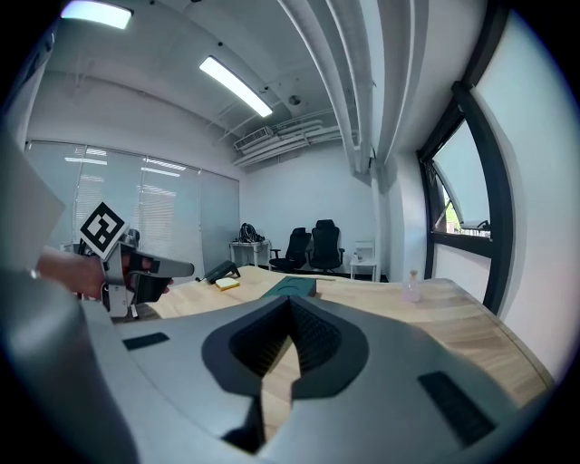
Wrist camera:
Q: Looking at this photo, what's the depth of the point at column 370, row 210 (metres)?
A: 2.36
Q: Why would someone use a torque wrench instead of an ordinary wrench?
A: A torque wrench lets you tighten a bolt to a specific torque, so it is neither too loose nor too tight.
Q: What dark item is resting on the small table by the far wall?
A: A black bag
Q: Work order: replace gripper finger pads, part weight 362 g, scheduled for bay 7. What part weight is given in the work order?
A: 362 g
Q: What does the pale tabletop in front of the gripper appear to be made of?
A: It appears to be made of wood or a wood-look laminate.
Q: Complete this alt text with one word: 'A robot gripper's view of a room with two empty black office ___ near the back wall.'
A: Chairs
